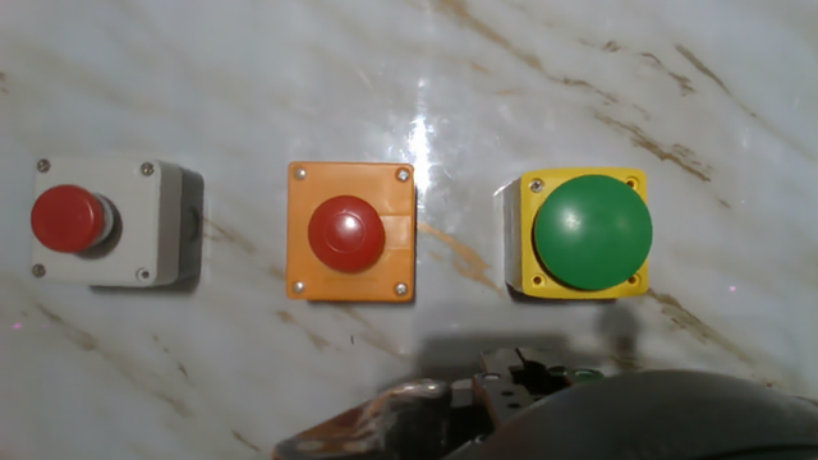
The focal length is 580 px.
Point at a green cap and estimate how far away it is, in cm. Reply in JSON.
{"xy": [592, 222], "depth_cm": 30.4}
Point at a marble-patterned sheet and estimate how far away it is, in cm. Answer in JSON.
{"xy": [483, 90], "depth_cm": 39.0}
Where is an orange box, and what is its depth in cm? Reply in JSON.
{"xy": [378, 183], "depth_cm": 32.7}
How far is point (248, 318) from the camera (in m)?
0.389
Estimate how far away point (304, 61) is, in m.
0.390
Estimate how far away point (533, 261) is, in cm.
32.3
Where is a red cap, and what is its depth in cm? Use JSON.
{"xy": [348, 235], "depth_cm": 30.3}
